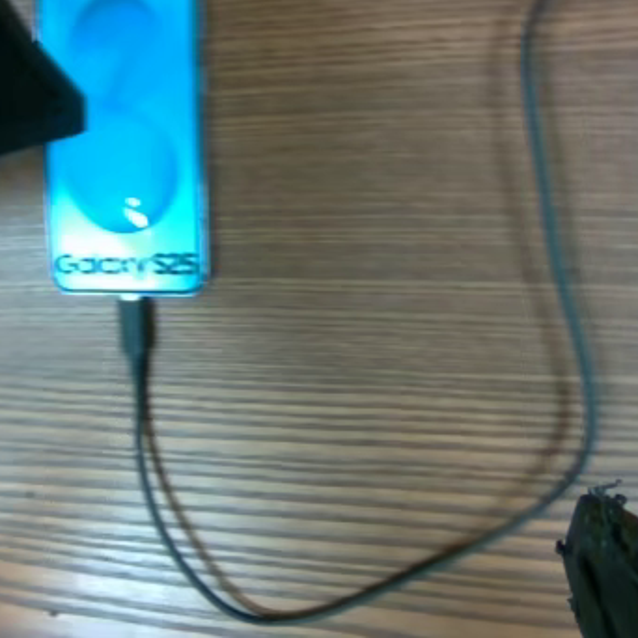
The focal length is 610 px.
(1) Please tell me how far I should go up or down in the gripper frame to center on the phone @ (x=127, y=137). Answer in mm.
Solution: 30 mm up
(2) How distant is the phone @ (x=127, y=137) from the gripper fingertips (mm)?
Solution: About 191 mm
